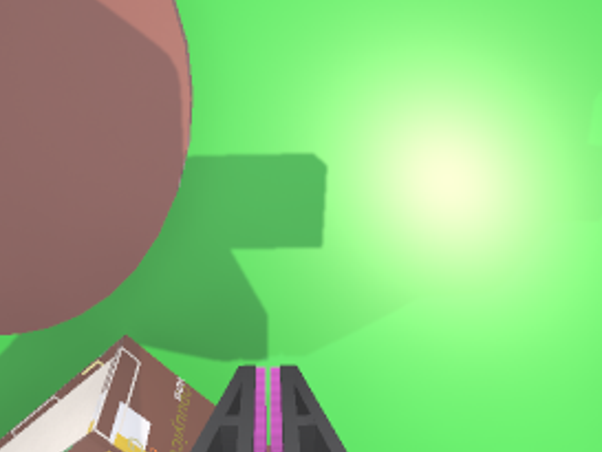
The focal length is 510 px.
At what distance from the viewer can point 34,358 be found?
105 mm

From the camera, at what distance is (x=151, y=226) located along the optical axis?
0.293ft

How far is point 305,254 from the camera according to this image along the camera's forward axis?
99 millimetres

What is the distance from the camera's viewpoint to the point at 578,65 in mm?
86

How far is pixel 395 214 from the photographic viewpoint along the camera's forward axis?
0.316ft

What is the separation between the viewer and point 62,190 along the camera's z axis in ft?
0.278

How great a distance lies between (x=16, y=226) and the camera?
0.285 ft

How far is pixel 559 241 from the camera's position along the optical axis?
4.01 inches

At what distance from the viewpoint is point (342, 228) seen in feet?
0.318
